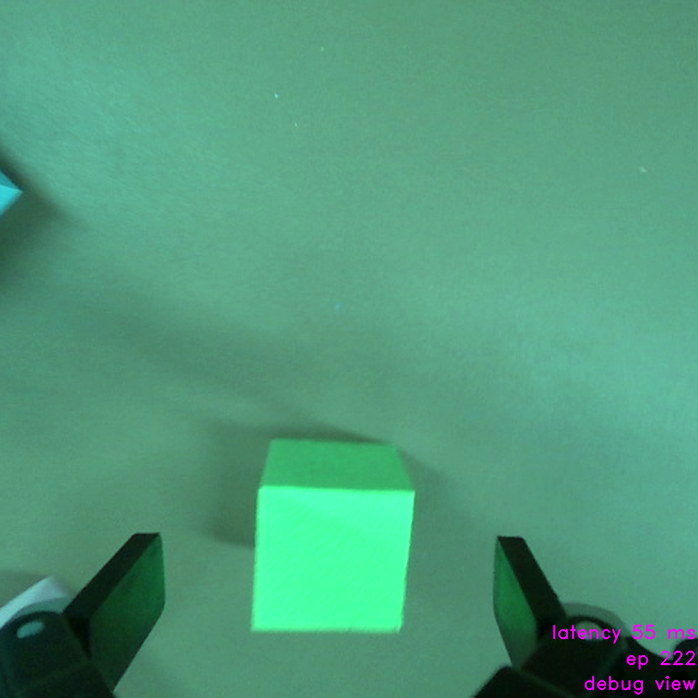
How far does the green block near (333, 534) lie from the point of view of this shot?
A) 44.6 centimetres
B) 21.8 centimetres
B
